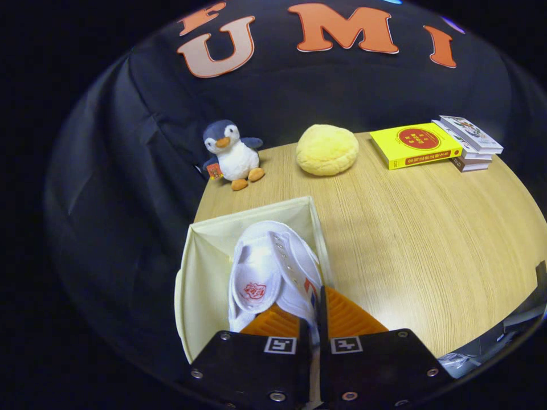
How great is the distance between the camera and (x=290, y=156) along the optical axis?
580 millimetres

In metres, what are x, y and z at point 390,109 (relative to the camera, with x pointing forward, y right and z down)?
(0.498, 0.398, -0.414)

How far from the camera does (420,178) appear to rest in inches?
14.74

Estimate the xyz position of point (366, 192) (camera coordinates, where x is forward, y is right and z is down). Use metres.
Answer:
(0.406, 0.218, -0.036)

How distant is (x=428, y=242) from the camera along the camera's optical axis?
27.2 cm

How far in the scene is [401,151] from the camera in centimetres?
39.8

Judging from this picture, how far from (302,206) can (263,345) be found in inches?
7.85

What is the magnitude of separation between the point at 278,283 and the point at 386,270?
26.3 centimetres

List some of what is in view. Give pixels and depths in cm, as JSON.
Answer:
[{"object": "storage box", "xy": [201, 268], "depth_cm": 27.5}]

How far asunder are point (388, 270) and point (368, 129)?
584 mm

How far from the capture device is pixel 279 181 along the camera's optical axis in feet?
1.706

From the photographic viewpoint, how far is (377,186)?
1.332 ft

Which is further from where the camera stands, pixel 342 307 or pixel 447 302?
pixel 447 302

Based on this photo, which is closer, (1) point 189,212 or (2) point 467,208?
(2) point 467,208

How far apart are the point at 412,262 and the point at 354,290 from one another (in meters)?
0.130

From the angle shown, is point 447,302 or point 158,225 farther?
point 158,225

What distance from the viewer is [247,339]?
0.219ft

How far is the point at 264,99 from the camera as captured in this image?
0.571m
